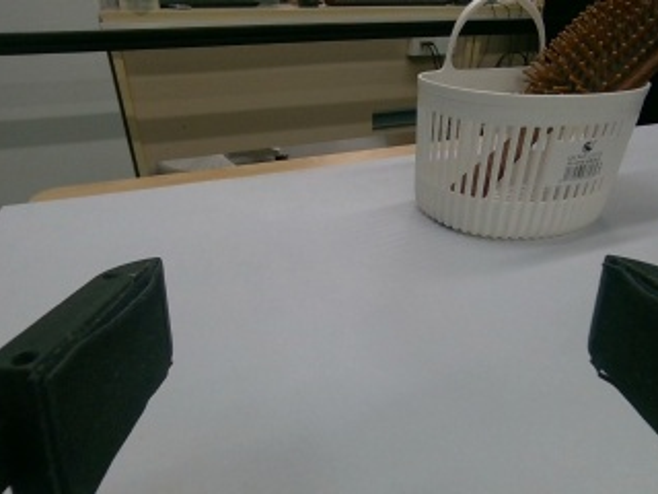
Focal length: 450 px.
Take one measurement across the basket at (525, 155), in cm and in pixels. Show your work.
Physical size ~ 15.4 cm
Edge pixels: (418, 89), (611, 188)
Apparent size = sqrt((611 - 418)**2 + (188 - 89)**2) = 217 px
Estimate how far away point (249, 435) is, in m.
0.18
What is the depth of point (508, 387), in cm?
19.9
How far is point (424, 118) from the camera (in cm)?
32.0
